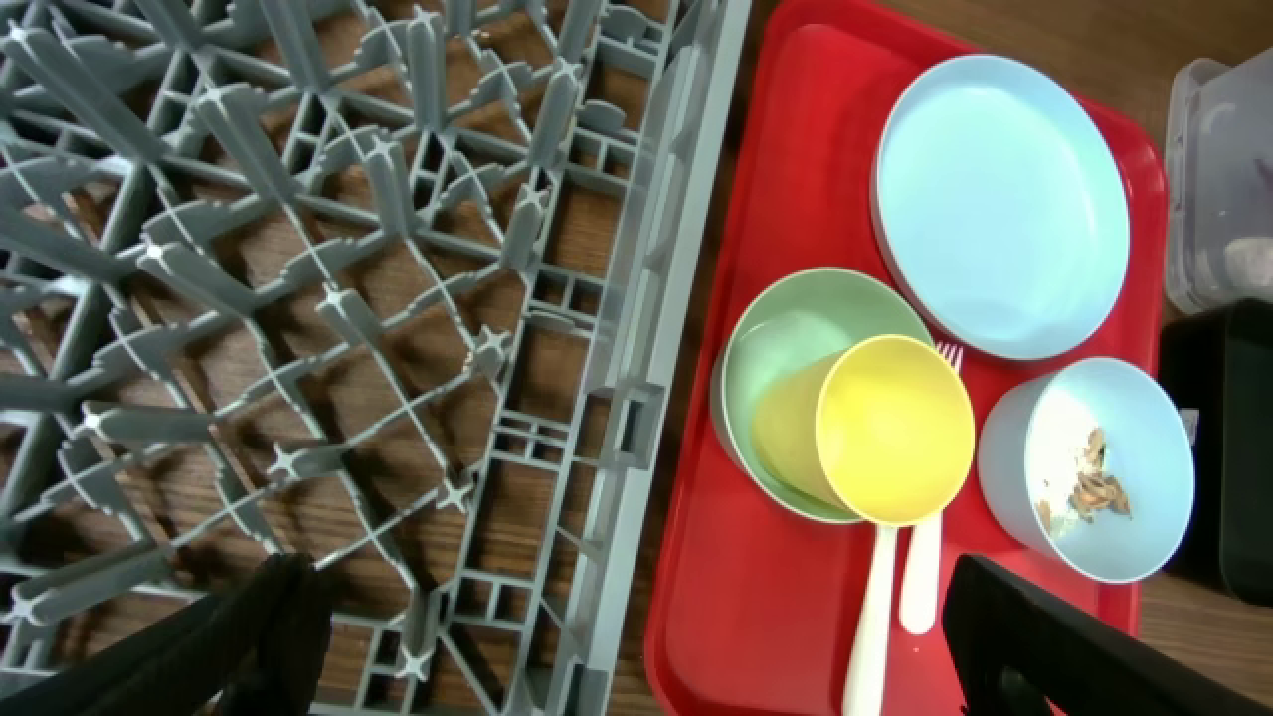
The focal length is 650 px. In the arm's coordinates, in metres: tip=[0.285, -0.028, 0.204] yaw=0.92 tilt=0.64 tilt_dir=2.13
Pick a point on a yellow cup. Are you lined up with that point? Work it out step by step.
Yellow cup: pixel (864, 428)
Going straight down, the gripper lands at: (513, 493)
Offset right in the image ~ 0.168 m
Offset up in the image ~ 0.032 m
Image right, in the arm's axes = (cos(yaw), sin(yaw)) = (cos(0.92), sin(0.92)) = (0.606, 0.796)
Image up, in the arm's axes = (-sin(yaw), cos(yaw)) = (-0.796, 0.606)
Move = offset right * image right + offset up * image up = 0.168 * (0.606, 0.796) + 0.032 * (-0.796, 0.606) = (0.076, 0.153) m
Goal = tip + move = (0.285, -0.028) + (0.076, 0.153) = (0.361, 0.125) m
Distance to move = sqrt(0.076**2 + 0.153**2) = 0.171 m
Lined up (within 0.02 m)? 0.171 >= 0.02, so no
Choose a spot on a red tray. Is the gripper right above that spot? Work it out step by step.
Red tray: pixel (762, 569)
Going straight down, the gripper lands at: (513, 493)
Offset right in the image ~ 0.128 m
Offset up in the image ~ -0.039 m
Image right, in the arm's axes = (cos(yaw), sin(yaw)) = (cos(0.92), sin(0.92)) = (0.606, 0.796)
Image up, in the arm's axes = (-sin(yaw), cos(yaw)) = (-0.796, 0.606)
Move = offset right * image right + offset up * image up = 0.128 * (0.606, 0.796) + (-0.039) * (-0.796, 0.606) = (0.109, 0.078) m
Goal = tip + move = (0.285, -0.028) + (0.109, 0.078) = (0.394, 0.050) m
Distance to move = sqrt(0.109**2 + 0.078**2) = 0.134 m
Lined up (within 0.02 m)? 0.134 >= 0.02, so no
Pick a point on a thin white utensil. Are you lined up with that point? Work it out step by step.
Thin white utensil: pixel (921, 577)
Going straight down, the gripper lands at: (513, 493)
Offset right in the image ~ 0.219 m
Offset up in the image ~ -0.046 m
Image right, in the arm's axes = (cos(yaw), sin(yaw)) = (cos(0.92), sin(0.92)) = (0.606, 0.796)
Image up, in the arm's axes = (-sin(yaw), cos(yaw)) = (-0.796, 0.606)
Move = offset right * image right + offset up * image up = 0.219 * (0.606, 0.796) + (-0.046) * (-0.796, 0.606) = (0.169, 0.146) m
Goal = tip + move = (0.285, -0.028) + (0.169, 0.146) = (0.454, 0.118) m
Distance to move = sqrt(0.169**2 + 0.146**2) = 0.223 m
Lined up (within 0.02 m)? 0.223 >= 0.02, so no
